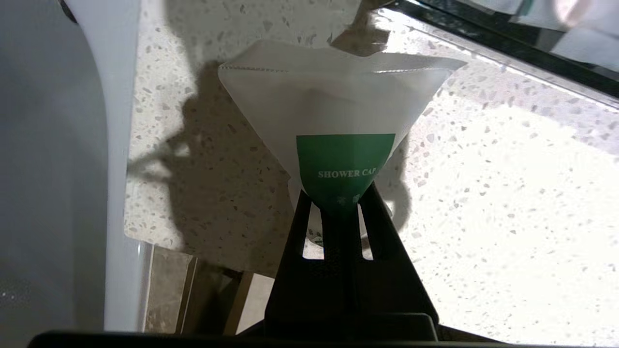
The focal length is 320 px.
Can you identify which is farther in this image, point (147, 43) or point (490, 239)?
point (490, 239)

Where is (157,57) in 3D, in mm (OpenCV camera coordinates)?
(-76, -60, 155)

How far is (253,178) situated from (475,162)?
12.4 cm

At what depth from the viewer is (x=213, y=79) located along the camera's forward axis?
0.518 ft

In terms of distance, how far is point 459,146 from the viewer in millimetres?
166

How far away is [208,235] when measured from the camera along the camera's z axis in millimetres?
201

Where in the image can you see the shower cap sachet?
[334,120]

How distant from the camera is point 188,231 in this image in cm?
20.1

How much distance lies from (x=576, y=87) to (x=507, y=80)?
0.035 meters

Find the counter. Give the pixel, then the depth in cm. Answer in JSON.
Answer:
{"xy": [507, 193], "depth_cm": 17.7}

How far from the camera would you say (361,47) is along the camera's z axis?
0.486 feet

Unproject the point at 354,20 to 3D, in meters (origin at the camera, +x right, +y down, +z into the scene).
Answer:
(0.020, -0.073, 0.144)

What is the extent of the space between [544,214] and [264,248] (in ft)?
0.558

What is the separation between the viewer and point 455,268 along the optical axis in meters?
0.202

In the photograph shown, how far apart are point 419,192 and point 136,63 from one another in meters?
0.164

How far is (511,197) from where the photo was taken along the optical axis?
0.178m

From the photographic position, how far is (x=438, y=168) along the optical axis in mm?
172

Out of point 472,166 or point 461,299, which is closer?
point 472,166

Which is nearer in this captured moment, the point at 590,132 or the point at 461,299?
the point at 590,132
